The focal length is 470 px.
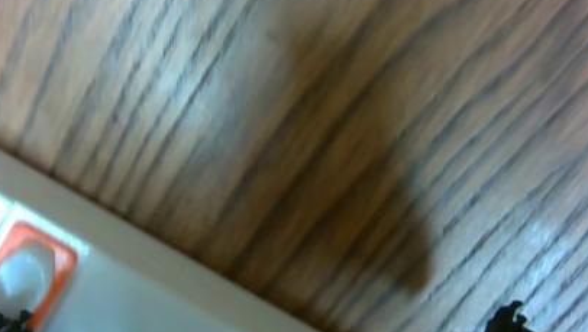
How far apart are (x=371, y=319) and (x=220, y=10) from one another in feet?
0.272

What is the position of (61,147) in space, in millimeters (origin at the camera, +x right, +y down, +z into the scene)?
(-57, -5, 111)

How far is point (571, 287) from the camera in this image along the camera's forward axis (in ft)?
0.383

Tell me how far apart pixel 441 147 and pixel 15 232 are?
0.095m

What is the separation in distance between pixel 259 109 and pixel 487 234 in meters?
0.061

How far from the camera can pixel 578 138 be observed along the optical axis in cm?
10.8

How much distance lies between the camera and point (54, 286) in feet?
0.314

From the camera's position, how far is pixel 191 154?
0.362ft

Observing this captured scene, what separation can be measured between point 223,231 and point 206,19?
5.0 cm

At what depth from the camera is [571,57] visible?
10.4cm

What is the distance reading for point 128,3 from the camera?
10.2 cm

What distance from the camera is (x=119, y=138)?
0.110 meters

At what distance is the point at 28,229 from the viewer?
96 mm

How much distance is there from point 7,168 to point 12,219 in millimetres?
16

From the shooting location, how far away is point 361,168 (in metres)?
0.110

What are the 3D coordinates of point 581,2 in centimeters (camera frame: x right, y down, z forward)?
(5.8, -3.3, 10.1)

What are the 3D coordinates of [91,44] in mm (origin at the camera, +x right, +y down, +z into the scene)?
(-47, -28, 104)

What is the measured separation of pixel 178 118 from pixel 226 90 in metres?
0.013
